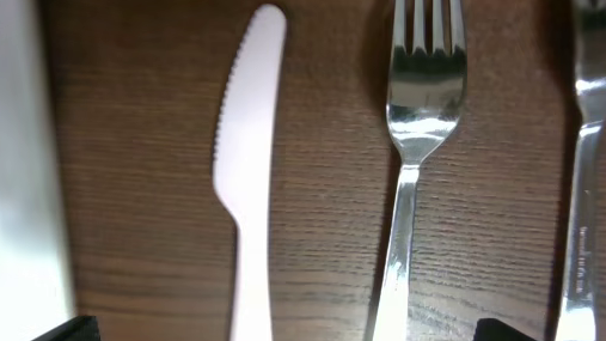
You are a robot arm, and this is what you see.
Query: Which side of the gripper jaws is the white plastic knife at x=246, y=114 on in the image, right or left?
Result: Left.
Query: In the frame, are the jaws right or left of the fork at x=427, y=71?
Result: Left.
